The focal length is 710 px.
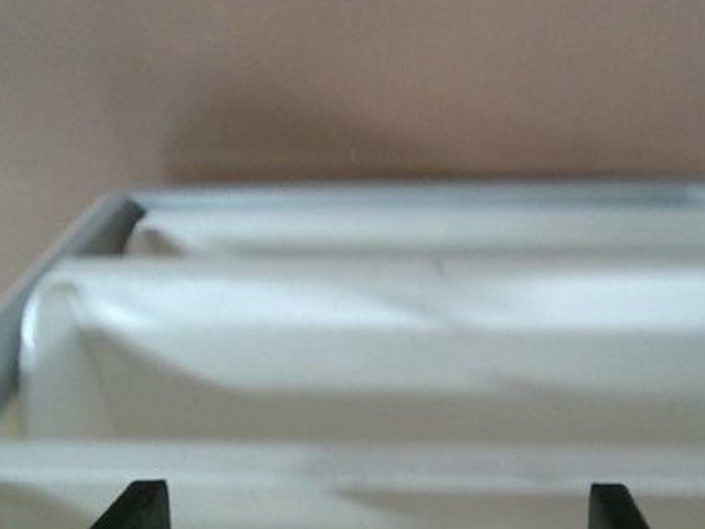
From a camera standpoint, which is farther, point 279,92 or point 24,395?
point 279,92

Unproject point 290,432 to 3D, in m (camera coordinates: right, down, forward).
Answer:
(-0.022, 0.061, 0.263)

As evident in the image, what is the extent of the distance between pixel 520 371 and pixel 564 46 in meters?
0.13

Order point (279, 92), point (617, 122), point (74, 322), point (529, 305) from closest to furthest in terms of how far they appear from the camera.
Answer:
point (529, 305) < point (74, 322) < point (617, 122) < point (279, 92)

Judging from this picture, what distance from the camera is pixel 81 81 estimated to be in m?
0.31

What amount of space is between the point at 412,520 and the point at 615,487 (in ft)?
0.20

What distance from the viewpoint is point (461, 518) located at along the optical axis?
180 millimetres

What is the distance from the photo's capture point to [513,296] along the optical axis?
220 millimetres

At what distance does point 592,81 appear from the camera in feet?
0.89

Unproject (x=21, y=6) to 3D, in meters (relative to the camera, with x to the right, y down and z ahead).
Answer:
(-0.133, -0.104, 0.298)

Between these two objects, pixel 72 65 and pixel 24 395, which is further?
pixel 72 65

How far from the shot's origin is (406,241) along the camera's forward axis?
0.957ft

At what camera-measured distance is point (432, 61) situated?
10.92 inches

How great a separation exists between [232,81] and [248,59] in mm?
13

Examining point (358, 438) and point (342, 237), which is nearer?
point (358, 438)

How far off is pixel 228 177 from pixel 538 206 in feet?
0.45

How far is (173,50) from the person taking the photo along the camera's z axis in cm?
29.6

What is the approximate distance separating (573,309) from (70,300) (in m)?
0.16

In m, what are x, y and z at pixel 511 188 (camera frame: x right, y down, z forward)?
(0.066, -0.032, 0.291)

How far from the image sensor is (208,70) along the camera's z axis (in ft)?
0.97

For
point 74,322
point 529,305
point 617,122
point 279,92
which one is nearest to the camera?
point 529,305

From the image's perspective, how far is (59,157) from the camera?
0.33 metres

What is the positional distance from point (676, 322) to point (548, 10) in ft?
0.41
